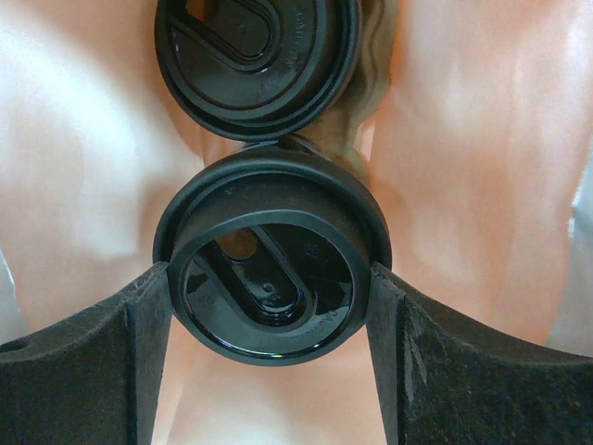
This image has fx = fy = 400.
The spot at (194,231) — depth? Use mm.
125 mm.
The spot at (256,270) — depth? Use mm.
140 mm.
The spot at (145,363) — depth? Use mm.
107 mm.
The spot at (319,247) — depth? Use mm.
133 mm.
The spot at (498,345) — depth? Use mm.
76 mm.
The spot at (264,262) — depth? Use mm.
139 mm.
